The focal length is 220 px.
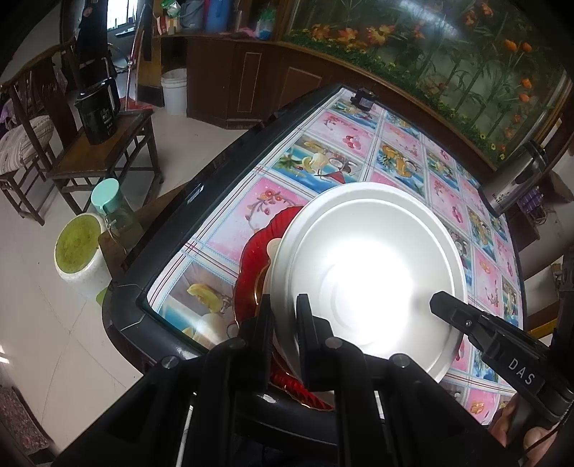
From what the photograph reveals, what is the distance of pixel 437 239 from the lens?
14.5 centimetres

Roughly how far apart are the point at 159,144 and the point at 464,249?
1.717 meters

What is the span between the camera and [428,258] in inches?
5.96

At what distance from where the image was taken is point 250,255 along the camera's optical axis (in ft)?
0.594

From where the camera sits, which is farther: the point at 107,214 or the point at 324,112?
the point at 324,112

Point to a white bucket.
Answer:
(77, 248)

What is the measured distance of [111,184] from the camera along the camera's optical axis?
0.300m

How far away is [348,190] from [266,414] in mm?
201

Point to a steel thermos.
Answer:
(517, 180)

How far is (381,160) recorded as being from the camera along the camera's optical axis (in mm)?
395

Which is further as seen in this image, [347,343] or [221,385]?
[347,343]

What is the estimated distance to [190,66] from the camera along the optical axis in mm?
1097

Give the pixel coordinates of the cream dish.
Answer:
(273, 248)

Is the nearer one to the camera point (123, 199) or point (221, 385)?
point (221, 385)

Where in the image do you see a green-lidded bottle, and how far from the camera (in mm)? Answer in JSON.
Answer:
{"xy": [108, 201], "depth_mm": 286}

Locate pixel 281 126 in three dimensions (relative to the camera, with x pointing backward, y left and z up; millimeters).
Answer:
(-370, 6, 216)

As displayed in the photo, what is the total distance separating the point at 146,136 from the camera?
0.805 metres

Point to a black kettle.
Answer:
(100,111)

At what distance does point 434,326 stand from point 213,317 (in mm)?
192

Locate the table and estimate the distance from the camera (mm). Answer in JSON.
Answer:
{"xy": [172, 223], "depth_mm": 228}

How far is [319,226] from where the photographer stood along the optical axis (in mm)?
141

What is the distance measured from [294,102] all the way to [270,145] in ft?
0.720

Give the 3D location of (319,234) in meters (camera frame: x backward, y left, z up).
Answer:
(-0.143, -0.023, 0.006)
